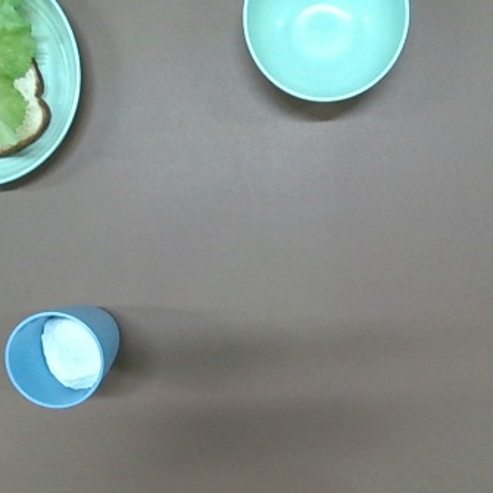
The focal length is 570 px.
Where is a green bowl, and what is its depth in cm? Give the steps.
Position in the image: (327, 5)
Edge pixels: (243, 20), (408, 20)
Size in the image = 408 − 243 = 165 px
Actual size ≈ 13.5 cm
Depth = focal length × actual size / size in the image = 570 × 13.5 / 165 = 46.6 cm
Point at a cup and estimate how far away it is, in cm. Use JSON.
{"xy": [25, 365], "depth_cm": 48.9}
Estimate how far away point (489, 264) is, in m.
0.539
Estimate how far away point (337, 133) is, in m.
0.520
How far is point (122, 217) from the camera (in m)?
0.533
